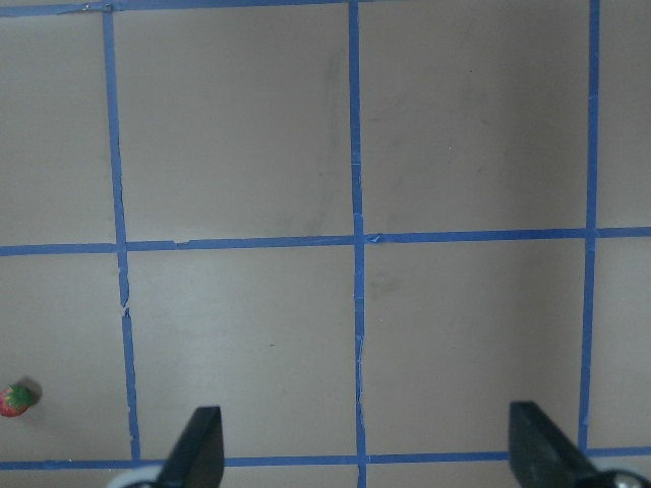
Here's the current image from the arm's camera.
<question>Estimate how far from the lens pixel (515, 300) is. Tell me briefly.</question>
<answer>Maybe 48.8 centimeters.</answer>
<question>does the camera sit more than 20 centimeters from pixel (439, 211)
(yes/no)</question>
<answer>Yes</answer>
<question>What is the Euclidean distance between pixel (185, 221) and pixel (355, 275)? Tell me briefly.</question>
<answer>Close to 18.1 centimeters.</answer>
